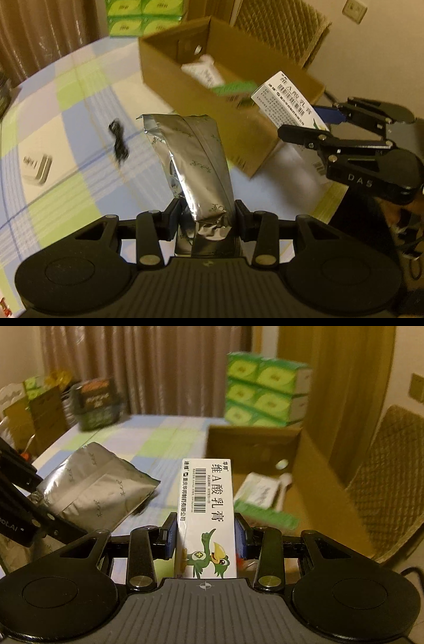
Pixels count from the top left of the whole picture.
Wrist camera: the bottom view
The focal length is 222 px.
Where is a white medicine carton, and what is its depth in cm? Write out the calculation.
Position in the image: (208, 503)
Opposite edges: (177, 518), (234, 518)
Apparent span = 234 - 177 = 57 px
Actual span ≈ 3.5 cm
Depth = focal length · actual span / apparent span = 222 · 3.5 / 57 = 13.6 cm
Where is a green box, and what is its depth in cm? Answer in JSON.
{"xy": [267, 514], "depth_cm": 34.7}
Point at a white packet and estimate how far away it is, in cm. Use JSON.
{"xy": [261, 488], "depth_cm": 44.8}
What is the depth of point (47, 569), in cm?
5.1
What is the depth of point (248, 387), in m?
0.645
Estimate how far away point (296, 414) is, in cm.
58.2
